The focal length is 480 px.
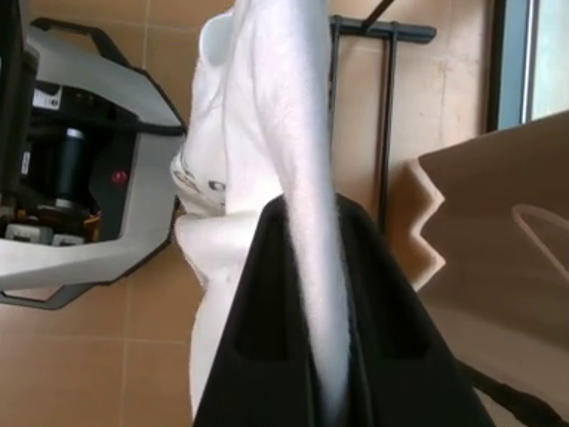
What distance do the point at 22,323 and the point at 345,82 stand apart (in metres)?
1.07

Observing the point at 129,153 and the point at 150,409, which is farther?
the point at 150,409

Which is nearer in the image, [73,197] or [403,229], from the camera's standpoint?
[73,197]

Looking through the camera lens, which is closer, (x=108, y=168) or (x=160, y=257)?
(x=108, y=168)

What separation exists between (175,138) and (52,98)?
264mm

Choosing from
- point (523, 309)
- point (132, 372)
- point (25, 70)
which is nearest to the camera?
point (25, 70)

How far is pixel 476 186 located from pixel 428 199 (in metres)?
0.23

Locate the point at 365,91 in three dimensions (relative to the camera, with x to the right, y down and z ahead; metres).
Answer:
(0.221, -0.335, 1.320)

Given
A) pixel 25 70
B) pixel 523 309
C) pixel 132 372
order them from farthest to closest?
pixel 132 372, pixel 523 309, pixel 25 70

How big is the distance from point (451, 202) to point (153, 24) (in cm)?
89.7

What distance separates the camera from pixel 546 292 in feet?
2.81

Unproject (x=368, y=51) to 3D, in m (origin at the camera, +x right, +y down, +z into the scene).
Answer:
(0.229, -0.444, 1.320)

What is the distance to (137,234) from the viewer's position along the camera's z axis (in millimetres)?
1003

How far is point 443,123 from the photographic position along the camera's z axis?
1350 millimetres

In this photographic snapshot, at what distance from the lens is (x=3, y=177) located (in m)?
0.41

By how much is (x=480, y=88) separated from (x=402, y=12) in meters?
0.31

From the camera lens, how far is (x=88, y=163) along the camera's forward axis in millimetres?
1010

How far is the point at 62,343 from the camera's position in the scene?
47.99 inches

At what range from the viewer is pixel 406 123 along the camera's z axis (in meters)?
1.33

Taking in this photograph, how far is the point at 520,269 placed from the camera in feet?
3.16

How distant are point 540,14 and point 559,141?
2.318 ft

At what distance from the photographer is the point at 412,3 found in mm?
1337

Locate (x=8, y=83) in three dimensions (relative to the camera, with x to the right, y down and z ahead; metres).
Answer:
(-0.229, -0.108, 0.390)
